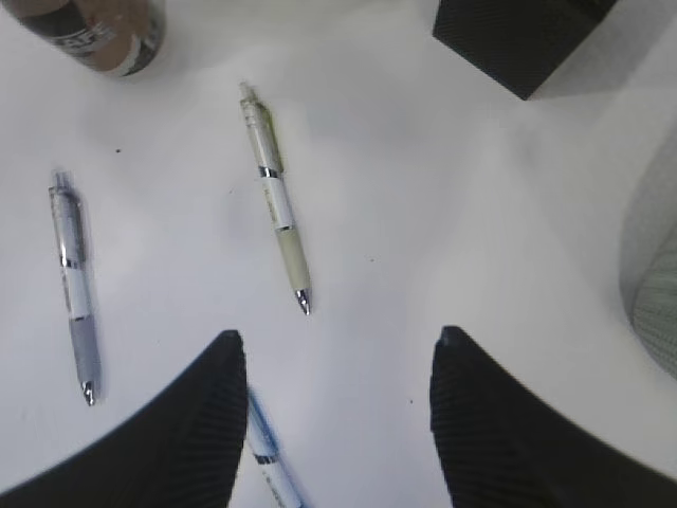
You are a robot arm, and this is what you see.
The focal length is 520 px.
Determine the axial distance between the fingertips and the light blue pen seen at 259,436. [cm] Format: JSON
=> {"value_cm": 13.7}
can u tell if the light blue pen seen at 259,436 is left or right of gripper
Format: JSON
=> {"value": "left"}
